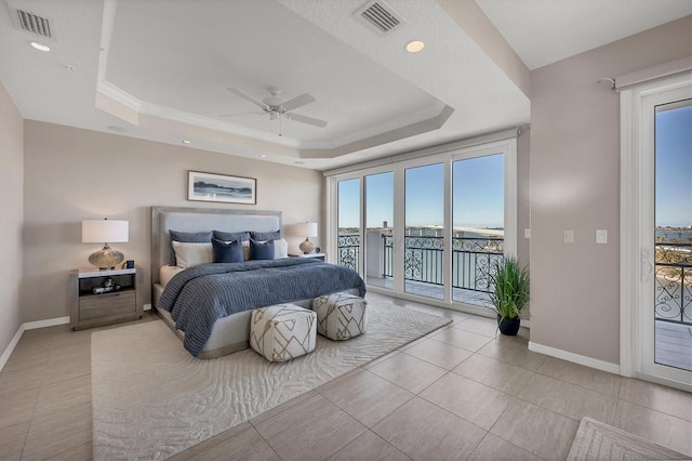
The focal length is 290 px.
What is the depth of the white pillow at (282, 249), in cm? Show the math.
Edges: (281, 238), (281, 258)
Actual size ≈ 35.8 cm
Size in the image = 258 - 238 = 20 px
Distance = focal length * actual size / size in the image = 290 * 35.8 / 20 = 519.1 cm
